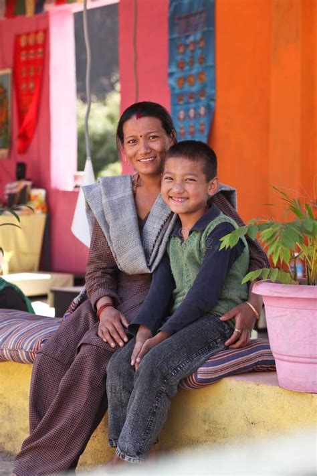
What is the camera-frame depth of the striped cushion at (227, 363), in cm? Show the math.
Opposite edges: (180, 385), (275, 364)
True size across the view ≈ 32.0 cm
Size in the image = √((275 − 180)² + (385 − 364)²) = 97 px
Focal length ≈ 850 px
Depth = focal length × true size ÷ size in the image = 850 × 32.0 ÷ 97 = 280.4 cm
